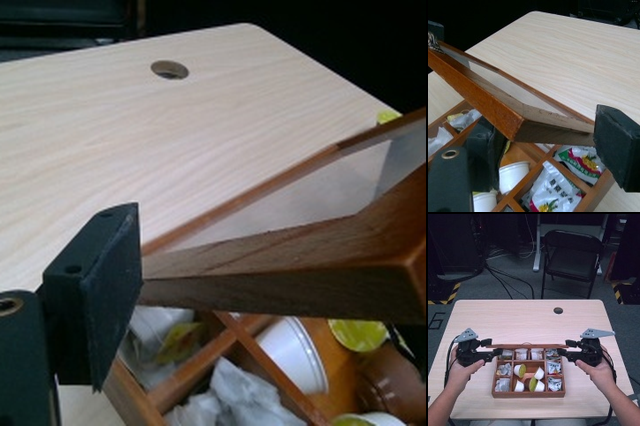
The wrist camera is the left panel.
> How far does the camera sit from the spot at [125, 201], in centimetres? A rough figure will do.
Approximately 33 centimetres
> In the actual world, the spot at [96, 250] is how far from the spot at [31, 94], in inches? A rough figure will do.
Approximately 16 inches
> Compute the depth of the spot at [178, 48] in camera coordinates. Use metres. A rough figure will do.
Approximately 0.55 metres
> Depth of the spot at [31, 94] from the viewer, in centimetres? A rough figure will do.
Approximately 41 centimetres
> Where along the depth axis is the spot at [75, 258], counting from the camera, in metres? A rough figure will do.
Approximately 0.07 metres
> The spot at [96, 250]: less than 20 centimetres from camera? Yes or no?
Yes
